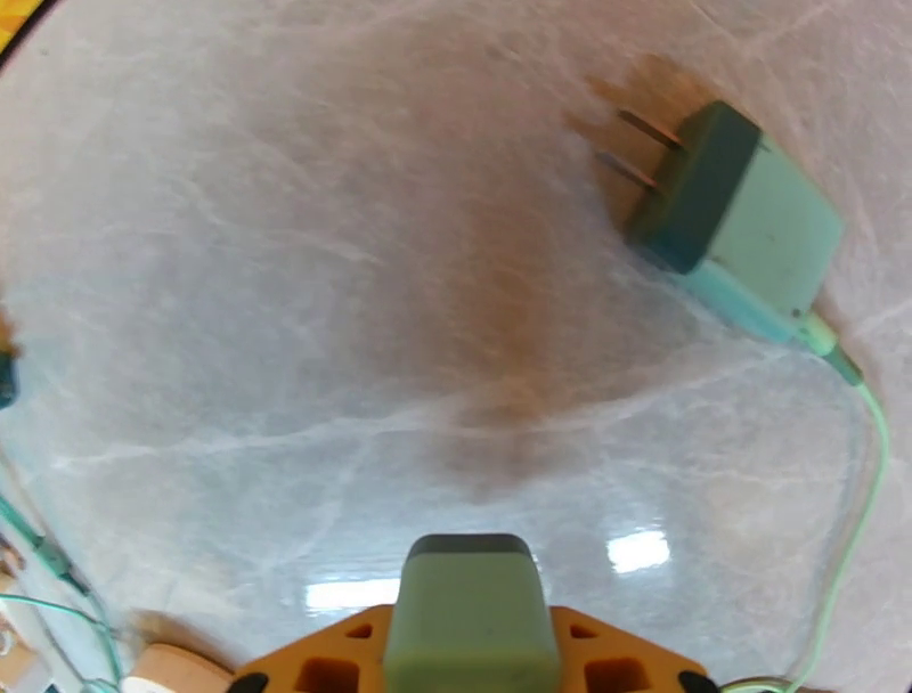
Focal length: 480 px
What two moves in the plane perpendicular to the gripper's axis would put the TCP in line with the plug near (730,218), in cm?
Go 5.1 centimeters to the right and 7.4 centimeters up.
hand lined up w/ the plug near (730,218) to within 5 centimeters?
no
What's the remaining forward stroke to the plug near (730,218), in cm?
Roughly 3.2 centimeters ahead of the tips.
